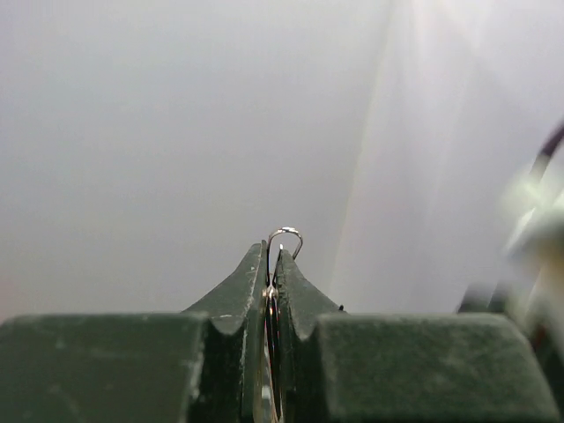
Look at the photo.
The distance between the camera and the spot at (447, 32) comes out to 28.3 in.
The distance between the lens and the spot at (470, 289) is 27.8 in.
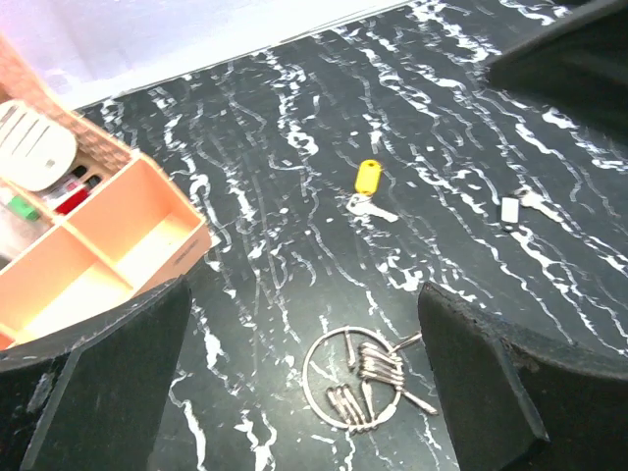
The distance between the camera and the spot at (158, 103) comes out to 19.0 in.
The distance between the lens and the spot at (80, 137) is 15.1 in.
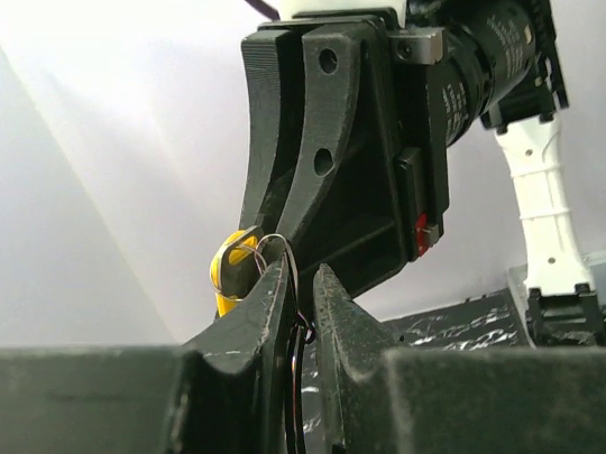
The distance between the camera and the spot at (147, 132) comes out to 32.3 in.
The distance between the lens and the spot at (378, 104) is 6.0 in.
